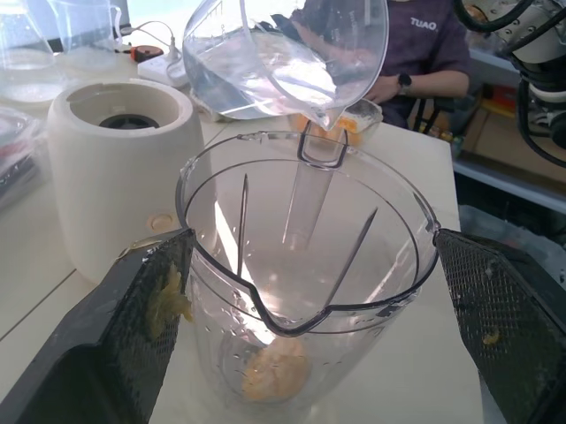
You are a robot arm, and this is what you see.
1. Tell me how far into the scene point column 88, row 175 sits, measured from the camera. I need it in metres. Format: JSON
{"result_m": 0.247}
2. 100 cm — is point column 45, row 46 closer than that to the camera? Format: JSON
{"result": true}
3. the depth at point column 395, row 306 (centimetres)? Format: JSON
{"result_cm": 12.9}
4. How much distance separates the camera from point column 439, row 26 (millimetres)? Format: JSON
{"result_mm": 1013}
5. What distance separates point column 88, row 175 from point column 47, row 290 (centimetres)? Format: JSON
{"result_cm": 13.2}
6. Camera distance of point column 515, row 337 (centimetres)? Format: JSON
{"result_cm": 6.7}
